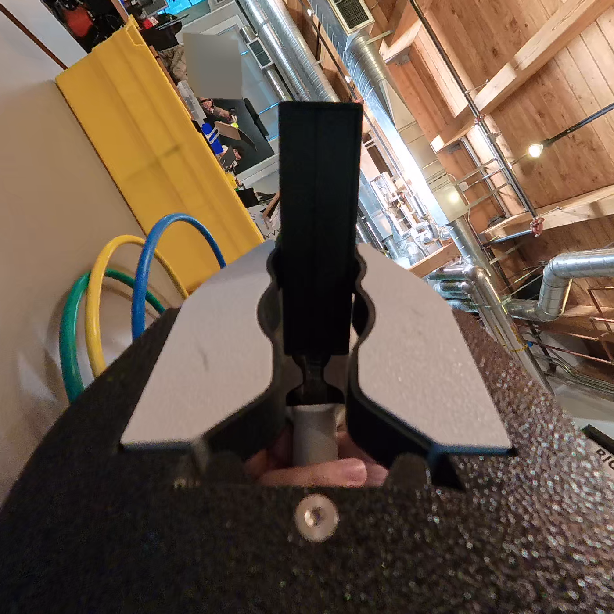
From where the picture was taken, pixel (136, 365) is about 8.0 cm away.
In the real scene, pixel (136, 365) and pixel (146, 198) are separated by 34.2 cm, point to point.
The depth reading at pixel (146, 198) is 36.7 cm.
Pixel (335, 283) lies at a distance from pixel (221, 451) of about 6.5 cm.
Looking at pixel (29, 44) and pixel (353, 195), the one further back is pixel (29, 44).
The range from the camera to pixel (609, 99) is 234.6 cm.
